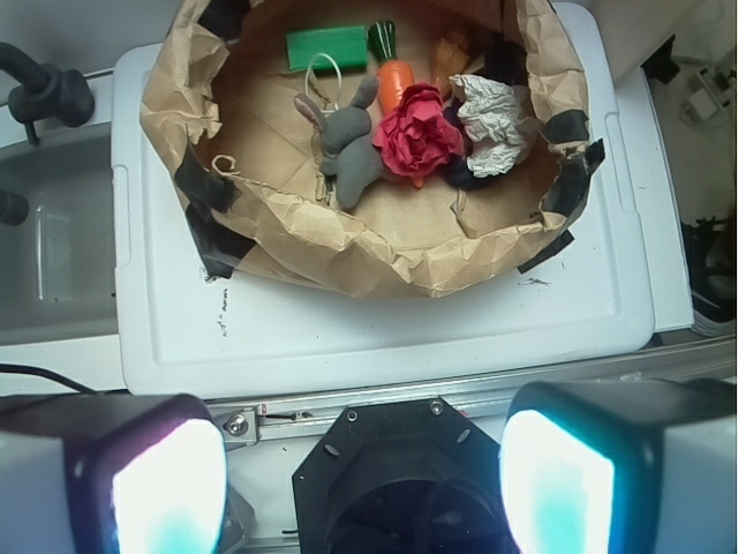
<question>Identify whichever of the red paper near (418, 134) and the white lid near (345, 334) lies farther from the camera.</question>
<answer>The white lid.</answer>
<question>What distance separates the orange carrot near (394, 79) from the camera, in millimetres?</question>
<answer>281 millimetres.</answer>
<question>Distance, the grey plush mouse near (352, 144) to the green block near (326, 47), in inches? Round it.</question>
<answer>4 inches.</answer>
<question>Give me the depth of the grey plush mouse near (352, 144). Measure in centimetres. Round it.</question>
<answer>27 centimetres.</answer>
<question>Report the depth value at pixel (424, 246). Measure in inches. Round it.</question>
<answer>11 inches.</answer>
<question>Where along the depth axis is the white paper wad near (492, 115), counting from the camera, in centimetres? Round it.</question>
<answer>26 centimetres.</answer>
